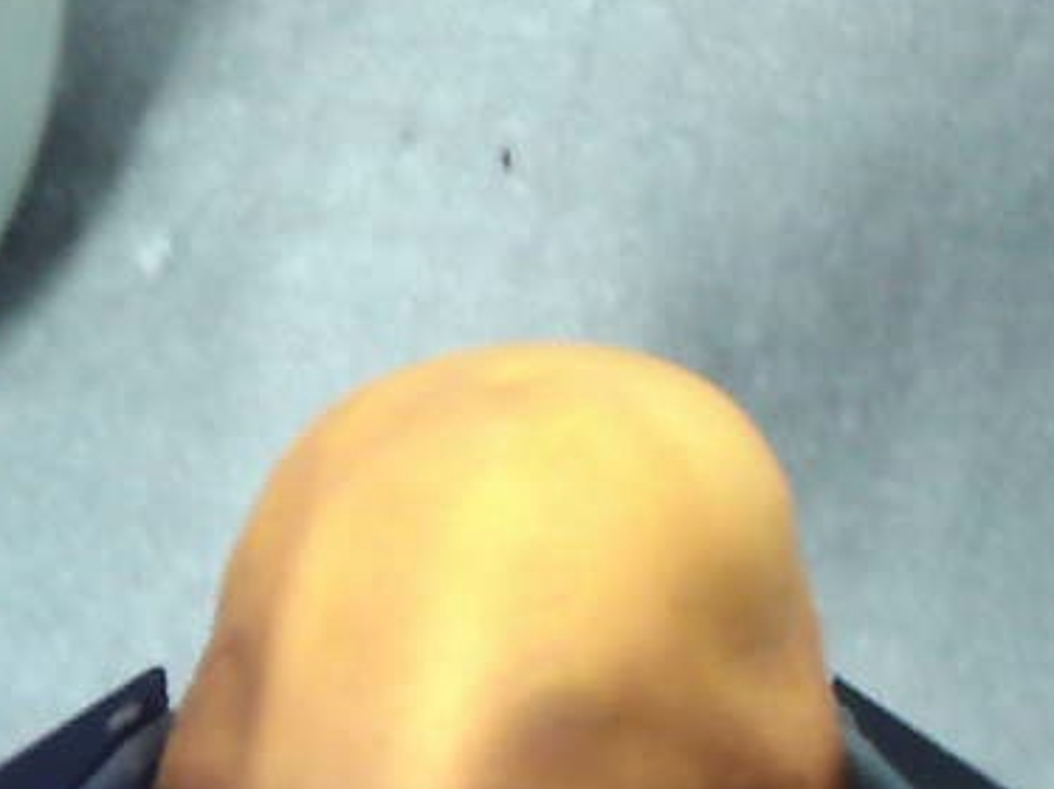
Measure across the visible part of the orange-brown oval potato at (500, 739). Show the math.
Actual size ≈ 5.8 cm
Endpoints: (173, 739), (838, 739)
Apparent size = 838 − 173 = 665 px
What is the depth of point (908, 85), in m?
0.299
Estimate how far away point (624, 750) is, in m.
0.090
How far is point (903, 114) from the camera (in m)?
0.298
